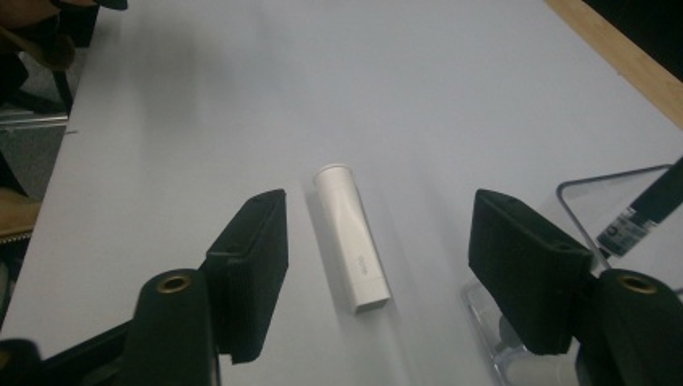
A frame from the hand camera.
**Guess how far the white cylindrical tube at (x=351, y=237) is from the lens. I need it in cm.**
19.7 cm.

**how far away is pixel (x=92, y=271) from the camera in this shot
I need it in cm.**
19.6 cm.

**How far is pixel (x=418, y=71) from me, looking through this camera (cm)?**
33.1 cm.

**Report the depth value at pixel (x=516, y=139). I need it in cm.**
28.9 cm.

